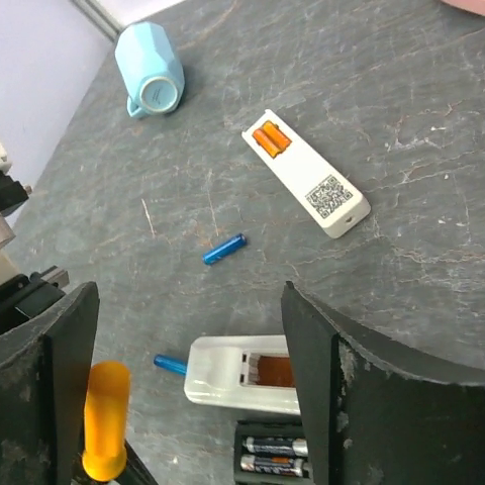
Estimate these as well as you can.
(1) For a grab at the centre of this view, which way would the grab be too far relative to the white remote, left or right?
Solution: left
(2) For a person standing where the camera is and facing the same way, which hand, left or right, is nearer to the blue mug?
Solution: left
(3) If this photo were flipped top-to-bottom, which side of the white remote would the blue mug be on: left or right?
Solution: left
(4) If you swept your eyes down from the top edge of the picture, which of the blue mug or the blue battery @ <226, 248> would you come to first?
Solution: the blue mug
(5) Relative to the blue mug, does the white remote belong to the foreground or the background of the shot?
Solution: the foreground
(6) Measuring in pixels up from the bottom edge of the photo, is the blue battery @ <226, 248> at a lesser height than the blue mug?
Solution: yes
